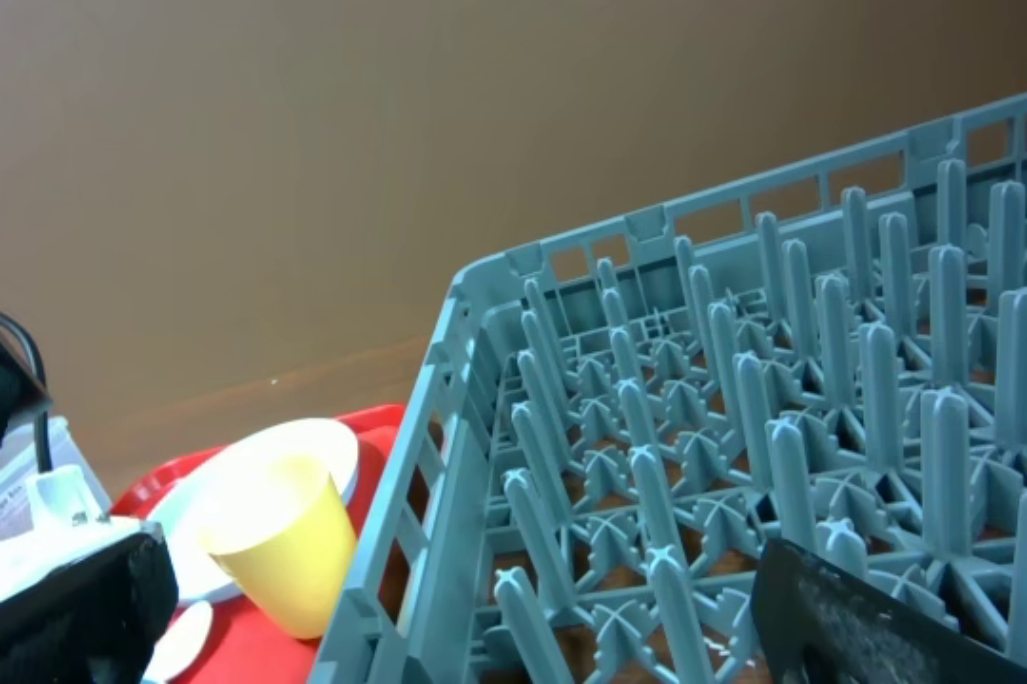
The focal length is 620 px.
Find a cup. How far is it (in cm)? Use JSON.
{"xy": [284, 561], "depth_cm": 30.2}
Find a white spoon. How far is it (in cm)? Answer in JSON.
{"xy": [179, 646], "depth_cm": 36.0}
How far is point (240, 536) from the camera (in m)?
0.33
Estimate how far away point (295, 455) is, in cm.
35.2
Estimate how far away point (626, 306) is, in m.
0.48
